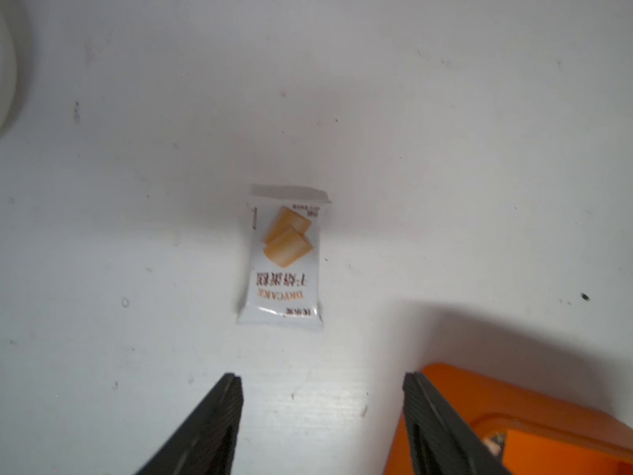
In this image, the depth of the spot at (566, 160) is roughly 19.4cm.
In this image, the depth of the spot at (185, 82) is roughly 16.8cm.
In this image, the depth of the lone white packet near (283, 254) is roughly 16.1cm.
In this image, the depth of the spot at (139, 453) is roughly 17.1cm.
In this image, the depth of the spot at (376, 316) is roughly 18.3cm.
